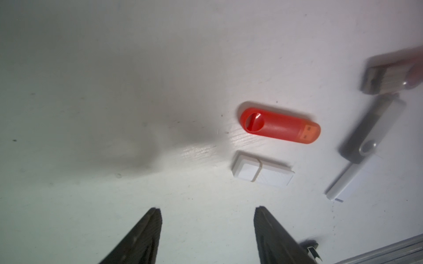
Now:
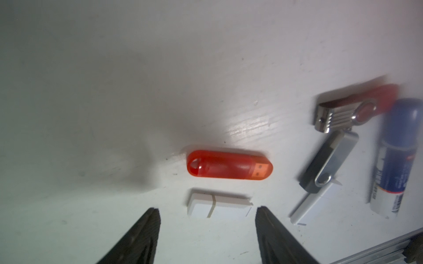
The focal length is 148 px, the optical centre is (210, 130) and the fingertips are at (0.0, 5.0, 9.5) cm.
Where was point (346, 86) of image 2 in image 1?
[398, 50]
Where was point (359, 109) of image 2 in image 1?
[411, 72]
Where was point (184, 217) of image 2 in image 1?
[227, 183]
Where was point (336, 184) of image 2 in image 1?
[378, 157]
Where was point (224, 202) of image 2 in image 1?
[270, 165]
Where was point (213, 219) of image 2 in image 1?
[257, 184]
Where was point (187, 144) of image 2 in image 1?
[242, 101]
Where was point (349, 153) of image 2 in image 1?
[395, 122]
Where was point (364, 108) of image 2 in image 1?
[417, 71]
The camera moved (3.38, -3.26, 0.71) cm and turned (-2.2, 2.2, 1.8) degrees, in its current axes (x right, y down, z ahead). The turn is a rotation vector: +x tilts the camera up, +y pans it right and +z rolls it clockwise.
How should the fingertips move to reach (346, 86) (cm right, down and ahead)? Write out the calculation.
Same point in image 1: (398, 50)
Lens distortion: small
Without the rotation = (398, 50) rotated by (2.2, -2.2, -1.8) degrees = (385, 41)
Shift in y = 41 − 86 = -45 px
Pixels from centre = 41 − 130 = -89 px
Depth = (focal length × move down − pixels from centre × move ahead) ÷ shift = (148 × (-3.26) − (-89) × 0.71) ÷ (-45) = (-482.48 − (-63.19)) ÷ (-45) = -419.29 ÷ (-45) = 9.3 cm
Right of the camera ≈ 8.6 cm
Down from the camera ≈ -2.6 cm
From the fingertips = (right, down, depth) − fingertips = (8.6, -2.6, 9.3) − (0.0, 5.0, 9.5) = (8.6, -7.6, -0.2) cm
Between the fingers? no
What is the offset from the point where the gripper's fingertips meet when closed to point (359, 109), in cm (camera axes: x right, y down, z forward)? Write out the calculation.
Same point in image 1: (411, 72)
Lens distortion: small
Without the rotation = (411, 72) rotated by (2.2, -2.2, -1.8) degrees = (397, 62)
Shift in y = 62 − 109 = -47 px
Pixels from centre = 62 − 130 = -68 px
Depth = (focal length × move down − pixels from centre × move ahead) ÷ shift = (148 × (-3.26) − (-68) × 0.71) ÷ (-47) = (-482.48 − (-48.28)) ÷ (-47) = -434.2 ÷ (-47) = 9.2 cm
Right of the camera = (x − centre x) × depth ÷ focal length = (359 − 210) × 9.2 ÷ 148 = 9.3 cm
Down from the camera = (y − centre y) × depth ÷ focal length = (109 − 130) × 9.2 ÷ 148 = -1.3 cm
From the fingertips = (right, down, depth) − fingertips = (9.3, -1.3, 9.2) − (0.0, 5.0, 9.5) = (9.3, -6.3, -0.3) cm
Between the fingers? no
